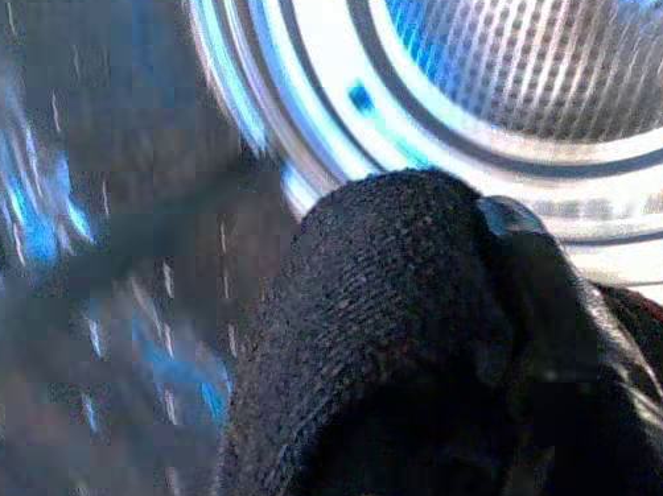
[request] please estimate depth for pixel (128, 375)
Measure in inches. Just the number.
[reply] 13.4
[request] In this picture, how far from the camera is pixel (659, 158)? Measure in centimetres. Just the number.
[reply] 39.3
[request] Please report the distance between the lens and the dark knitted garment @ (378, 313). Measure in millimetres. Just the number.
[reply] 59
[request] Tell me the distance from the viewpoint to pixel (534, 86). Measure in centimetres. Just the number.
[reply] 42.7
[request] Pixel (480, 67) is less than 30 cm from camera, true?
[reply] No
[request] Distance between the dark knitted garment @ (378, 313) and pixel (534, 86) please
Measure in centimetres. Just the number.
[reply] 42.6
